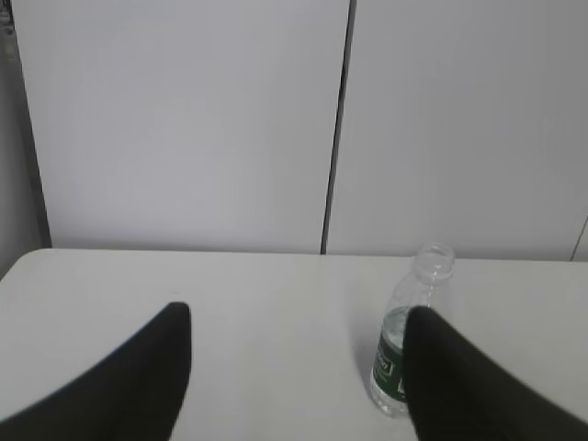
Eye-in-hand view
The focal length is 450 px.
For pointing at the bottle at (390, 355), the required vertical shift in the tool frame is down.
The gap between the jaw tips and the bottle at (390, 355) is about 12.0 in.
